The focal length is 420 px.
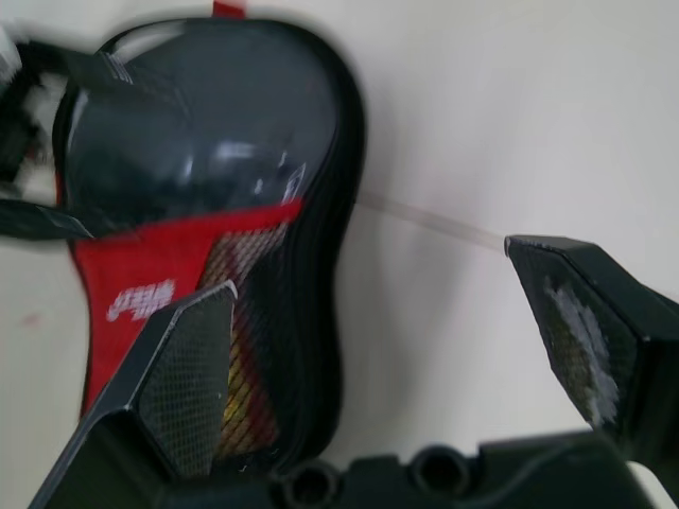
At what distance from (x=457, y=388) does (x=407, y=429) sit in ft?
0.100

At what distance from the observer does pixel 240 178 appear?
0.228 metres

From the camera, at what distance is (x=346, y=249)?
0.740 ft

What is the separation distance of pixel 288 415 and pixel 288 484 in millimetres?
143

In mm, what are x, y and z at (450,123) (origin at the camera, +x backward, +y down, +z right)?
(-251, -79, 70)

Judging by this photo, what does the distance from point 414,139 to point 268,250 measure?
11.1 cm

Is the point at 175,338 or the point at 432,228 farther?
the point at 432,228

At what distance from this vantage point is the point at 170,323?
74mm

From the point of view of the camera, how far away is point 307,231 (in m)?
0.217

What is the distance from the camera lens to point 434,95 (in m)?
0.257

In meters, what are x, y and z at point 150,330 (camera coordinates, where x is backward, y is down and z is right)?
(-0.074, 0.013, -0.033)

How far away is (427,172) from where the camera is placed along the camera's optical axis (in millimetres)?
241

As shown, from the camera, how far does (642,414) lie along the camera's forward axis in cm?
6.2

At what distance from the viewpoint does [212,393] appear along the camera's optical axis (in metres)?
0.084

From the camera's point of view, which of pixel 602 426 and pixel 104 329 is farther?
pixel 104 329

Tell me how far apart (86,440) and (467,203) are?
0.704 ft
